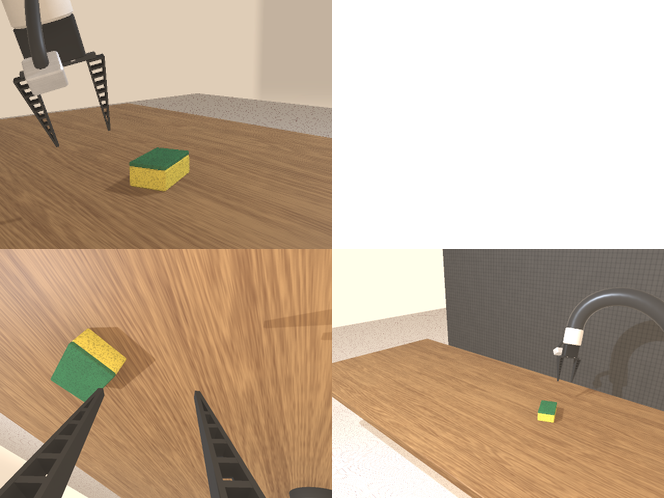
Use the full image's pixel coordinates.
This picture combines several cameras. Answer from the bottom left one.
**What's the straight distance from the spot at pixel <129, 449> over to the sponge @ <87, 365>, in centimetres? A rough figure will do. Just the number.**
29

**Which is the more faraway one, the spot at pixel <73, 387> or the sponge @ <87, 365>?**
spot at pixel <73, 387>

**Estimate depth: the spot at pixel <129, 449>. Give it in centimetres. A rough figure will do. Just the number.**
43

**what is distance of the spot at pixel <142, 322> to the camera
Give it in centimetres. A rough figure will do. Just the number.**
19

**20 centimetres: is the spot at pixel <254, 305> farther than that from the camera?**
No.

